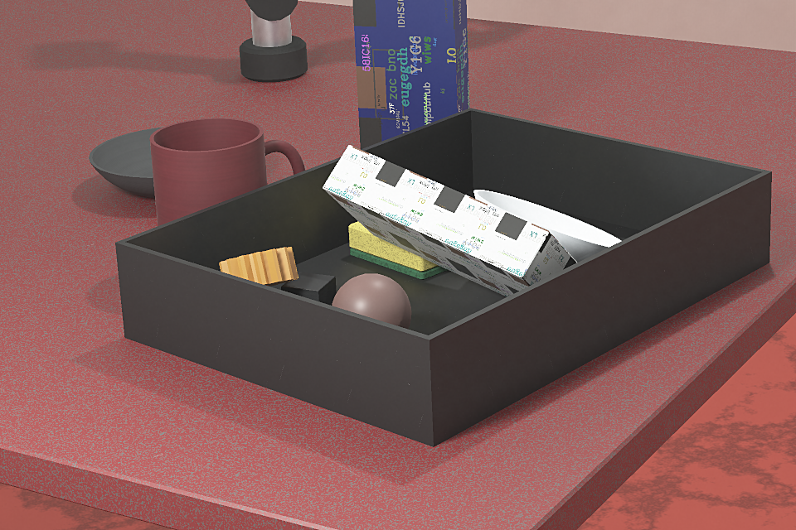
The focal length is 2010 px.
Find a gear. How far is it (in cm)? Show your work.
Location: (264, 267)
Edge pixels: (233, 275), (294, 263)
Span in the image = sqrt((294 - 233)^2 + (275 - 263)^2) = 62 px
Real span ≈ 4.5 cm
Distance from the camera = focal length * real span / span in the image = 2010 * 4.5 / 62 = 145.9 cm
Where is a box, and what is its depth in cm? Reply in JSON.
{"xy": [444, 224], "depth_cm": 143.5}
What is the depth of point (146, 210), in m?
1.74
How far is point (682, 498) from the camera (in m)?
3.01
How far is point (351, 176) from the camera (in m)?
1.49
